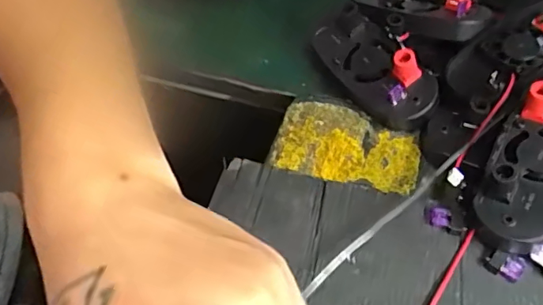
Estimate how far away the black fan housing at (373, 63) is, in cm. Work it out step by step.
Edge pixels: (323, 25), (426, 118)
Physical size ≈ 9.9 cm
Apparent size = √((426 − 323)² + (118 − 25)²) = 139 px
Focal length ≈ 500 px
Distance from the camera = focal length × physical size ÷ apparent size = 500 × 9.9 ÷ 139 = 35.6 cm
